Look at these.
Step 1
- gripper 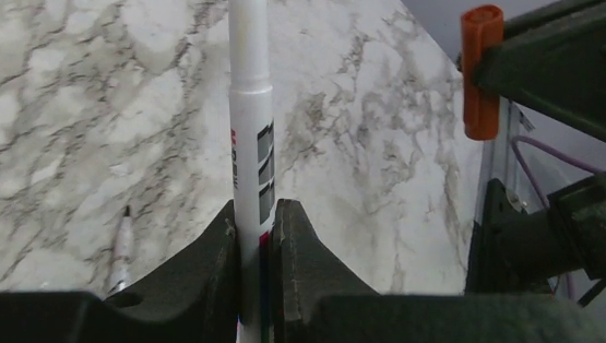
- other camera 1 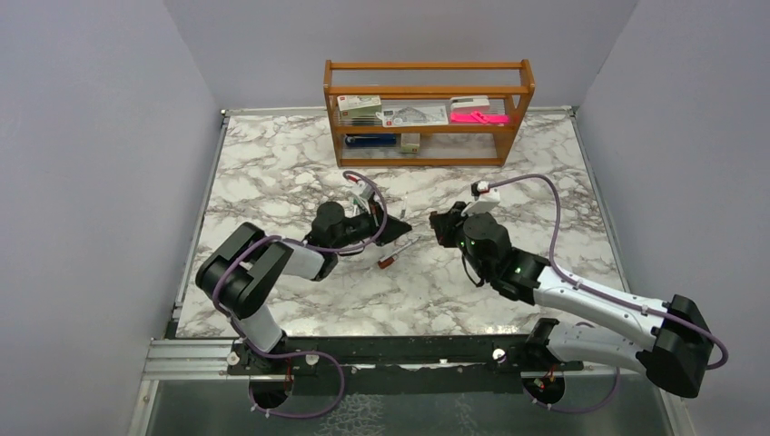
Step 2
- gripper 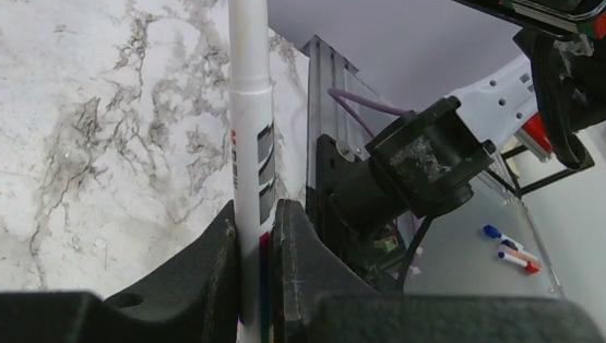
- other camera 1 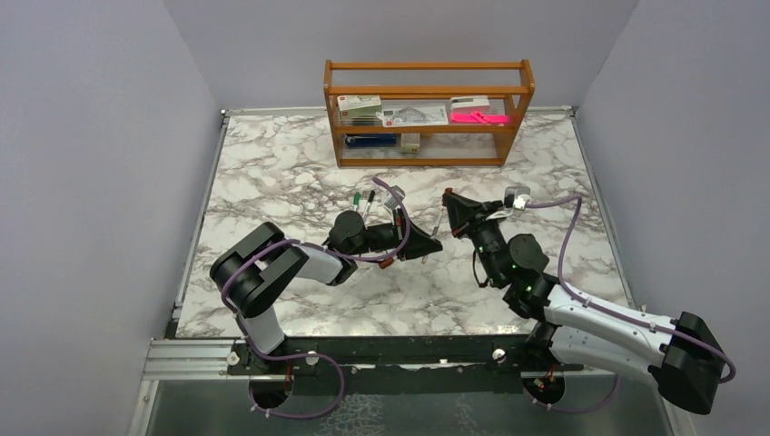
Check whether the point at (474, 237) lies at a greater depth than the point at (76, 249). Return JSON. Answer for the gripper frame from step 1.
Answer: {"result": true}
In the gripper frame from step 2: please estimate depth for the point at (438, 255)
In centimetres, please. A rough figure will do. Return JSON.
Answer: {"result_cm": 58}
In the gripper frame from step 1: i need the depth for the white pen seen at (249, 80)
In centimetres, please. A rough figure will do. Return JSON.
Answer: {"result_cm": 10}
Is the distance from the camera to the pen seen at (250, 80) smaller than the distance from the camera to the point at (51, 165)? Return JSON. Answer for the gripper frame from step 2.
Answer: {"result": true}
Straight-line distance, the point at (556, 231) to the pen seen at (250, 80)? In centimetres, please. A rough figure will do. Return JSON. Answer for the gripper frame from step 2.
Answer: {"result_cm": 264}
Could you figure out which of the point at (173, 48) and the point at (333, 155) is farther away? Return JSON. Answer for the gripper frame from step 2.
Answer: {"result": "point at (333, 155)"}
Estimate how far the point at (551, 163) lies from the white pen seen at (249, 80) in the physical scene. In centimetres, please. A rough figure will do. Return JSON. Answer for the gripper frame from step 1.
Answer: {"result_cm": 74}
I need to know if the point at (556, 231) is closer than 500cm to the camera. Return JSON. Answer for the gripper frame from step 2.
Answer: {"result": true}
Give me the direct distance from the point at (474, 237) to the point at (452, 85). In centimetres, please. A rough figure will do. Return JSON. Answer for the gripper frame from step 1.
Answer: {"result_cm": 23}
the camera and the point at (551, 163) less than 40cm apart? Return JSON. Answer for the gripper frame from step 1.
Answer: {"result": false}
